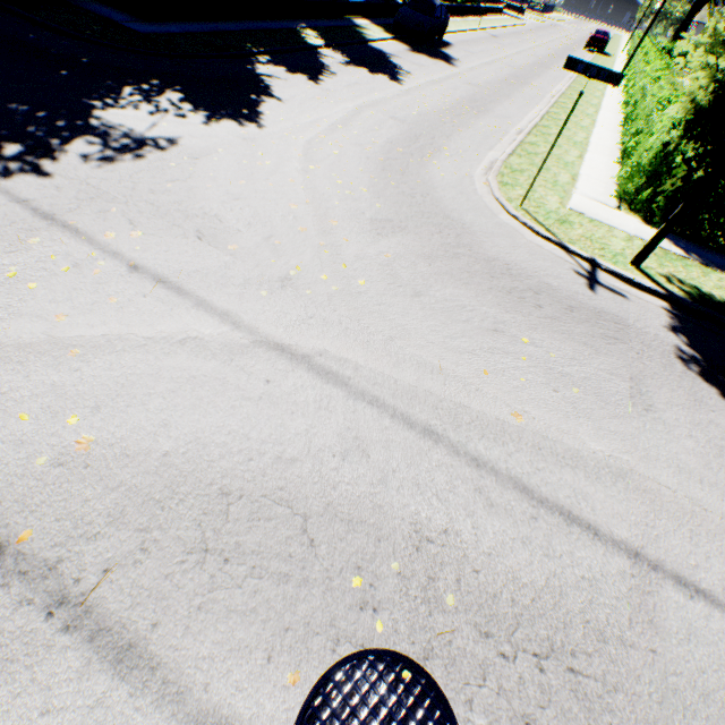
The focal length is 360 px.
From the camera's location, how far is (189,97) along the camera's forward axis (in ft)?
27.8

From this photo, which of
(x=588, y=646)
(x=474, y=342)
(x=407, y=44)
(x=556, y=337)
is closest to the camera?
(x=588, y=646)

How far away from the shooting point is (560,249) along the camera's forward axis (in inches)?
283

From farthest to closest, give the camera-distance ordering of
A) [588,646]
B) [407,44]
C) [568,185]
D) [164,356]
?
1. [407,44]
2. [568,185]
3. [164,356]
4. [588,646]

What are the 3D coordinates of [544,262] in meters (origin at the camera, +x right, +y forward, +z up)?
(3.37, 6.72, 1.86)

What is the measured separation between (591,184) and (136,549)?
12.4m

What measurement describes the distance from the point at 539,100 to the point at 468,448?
1911 cm

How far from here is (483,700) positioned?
254 centimetres

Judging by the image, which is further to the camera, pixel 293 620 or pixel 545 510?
pixel 545 510

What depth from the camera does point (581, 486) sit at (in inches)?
150

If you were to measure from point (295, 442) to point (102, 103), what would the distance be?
8.56 metres

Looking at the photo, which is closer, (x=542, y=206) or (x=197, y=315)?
(x=197, y=315)

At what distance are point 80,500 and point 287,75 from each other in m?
13.0

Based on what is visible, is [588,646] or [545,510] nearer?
[588,646]

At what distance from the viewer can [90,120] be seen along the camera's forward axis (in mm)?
6828

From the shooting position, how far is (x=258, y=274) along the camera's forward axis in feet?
16.3

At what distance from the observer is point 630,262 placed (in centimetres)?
718

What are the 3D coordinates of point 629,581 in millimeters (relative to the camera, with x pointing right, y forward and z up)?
(2409, 3273, -1979)

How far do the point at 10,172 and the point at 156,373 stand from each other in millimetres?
4567

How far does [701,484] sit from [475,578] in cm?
315

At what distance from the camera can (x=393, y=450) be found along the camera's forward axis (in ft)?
11.9

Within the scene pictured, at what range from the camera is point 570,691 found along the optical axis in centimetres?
268

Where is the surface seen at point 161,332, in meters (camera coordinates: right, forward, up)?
(-2.22, 4.01, 0.33)
